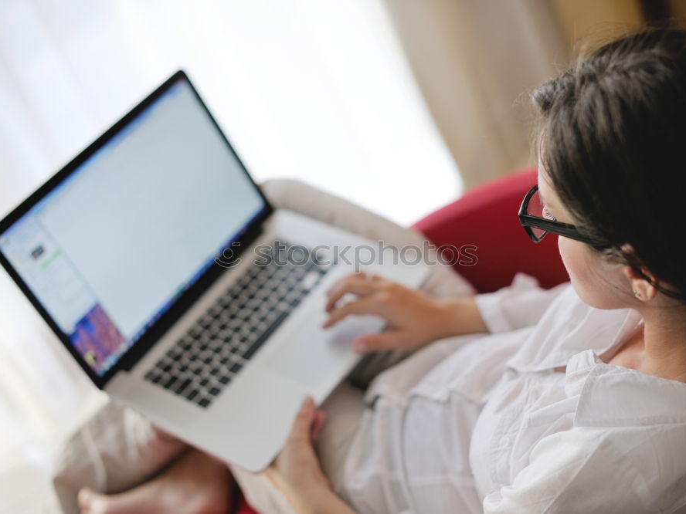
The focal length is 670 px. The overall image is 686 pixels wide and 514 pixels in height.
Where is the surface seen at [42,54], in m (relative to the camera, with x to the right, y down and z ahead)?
(-0.61, -0.41, 1.36)

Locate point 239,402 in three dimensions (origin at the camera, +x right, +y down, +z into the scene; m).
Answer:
(-0.16, 0.22, 1.02)

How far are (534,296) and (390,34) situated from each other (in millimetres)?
960

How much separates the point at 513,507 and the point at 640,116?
420 millimetres

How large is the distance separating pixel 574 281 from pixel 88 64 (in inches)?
44.6

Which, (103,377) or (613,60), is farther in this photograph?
(103,377)

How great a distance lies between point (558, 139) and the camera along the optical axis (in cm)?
62

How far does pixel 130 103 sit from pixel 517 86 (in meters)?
1.09

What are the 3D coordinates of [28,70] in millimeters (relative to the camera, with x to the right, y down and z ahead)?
(-633, -375, 1356)

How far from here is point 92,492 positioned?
1.15 m

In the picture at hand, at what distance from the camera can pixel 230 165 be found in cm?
116

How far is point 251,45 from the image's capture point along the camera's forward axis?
1.63m

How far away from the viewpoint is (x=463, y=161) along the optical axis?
6.54ft

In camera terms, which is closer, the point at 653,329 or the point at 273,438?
the point at 653,329

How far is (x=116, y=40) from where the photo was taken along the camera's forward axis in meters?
1.43

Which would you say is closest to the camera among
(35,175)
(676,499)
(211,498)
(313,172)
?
(676,499)

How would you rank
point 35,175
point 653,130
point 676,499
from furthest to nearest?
point 35,175
point 676,499
point 653,130

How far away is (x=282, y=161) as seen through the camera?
5.93 ft

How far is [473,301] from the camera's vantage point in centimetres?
113

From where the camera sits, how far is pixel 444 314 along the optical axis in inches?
43.5

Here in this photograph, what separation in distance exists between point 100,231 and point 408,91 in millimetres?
1123

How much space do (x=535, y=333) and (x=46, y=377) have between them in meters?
1.23

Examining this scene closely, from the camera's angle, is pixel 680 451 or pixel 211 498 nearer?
pixel 680 451
